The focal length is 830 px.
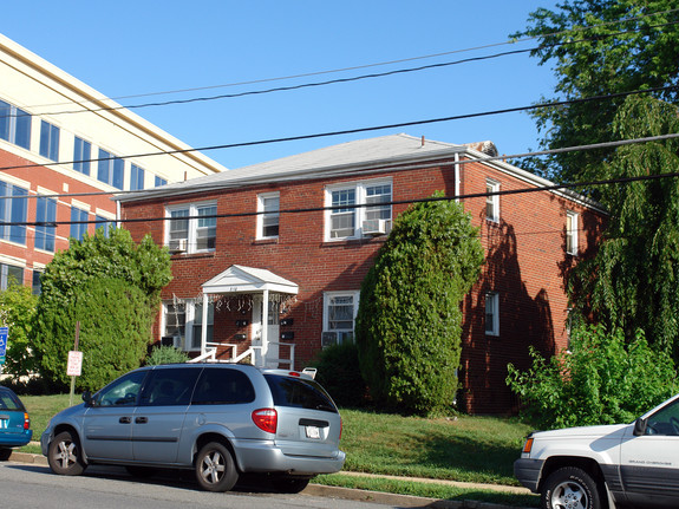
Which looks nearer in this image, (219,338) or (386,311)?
(386,311)

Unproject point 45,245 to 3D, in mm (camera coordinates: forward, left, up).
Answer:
(44938, 15823, 508)

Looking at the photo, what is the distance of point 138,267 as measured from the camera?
2581 cm

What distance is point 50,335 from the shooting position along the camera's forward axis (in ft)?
81.1

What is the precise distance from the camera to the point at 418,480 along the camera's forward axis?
1324cm

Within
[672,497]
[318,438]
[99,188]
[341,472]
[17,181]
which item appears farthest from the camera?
[99,188]

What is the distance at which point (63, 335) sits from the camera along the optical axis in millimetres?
24552

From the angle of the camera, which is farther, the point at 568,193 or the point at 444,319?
the point at 568,193

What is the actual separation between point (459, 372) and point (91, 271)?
11523 millimetres

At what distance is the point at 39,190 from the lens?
144 feet

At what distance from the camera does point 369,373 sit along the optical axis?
20021 mm

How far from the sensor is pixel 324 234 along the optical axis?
80.5 feet

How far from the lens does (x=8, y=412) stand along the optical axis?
51.0 ft

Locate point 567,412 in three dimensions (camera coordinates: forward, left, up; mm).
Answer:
(12902, -3565, -2475)

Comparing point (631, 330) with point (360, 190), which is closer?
point (631, 330)

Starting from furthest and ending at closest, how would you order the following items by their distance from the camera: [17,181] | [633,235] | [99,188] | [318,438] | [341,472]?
[99,188], [17,181], [633,235], [341,472], [318,438]

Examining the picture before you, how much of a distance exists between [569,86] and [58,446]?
77.9 feet

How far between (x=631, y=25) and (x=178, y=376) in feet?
74.7

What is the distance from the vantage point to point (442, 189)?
22404mm

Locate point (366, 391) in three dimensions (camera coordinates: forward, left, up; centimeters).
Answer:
(2202, -72, -364)

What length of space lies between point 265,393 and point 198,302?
51.9 feet

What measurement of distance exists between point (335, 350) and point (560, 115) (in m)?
15.1

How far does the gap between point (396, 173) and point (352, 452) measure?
32.2ft
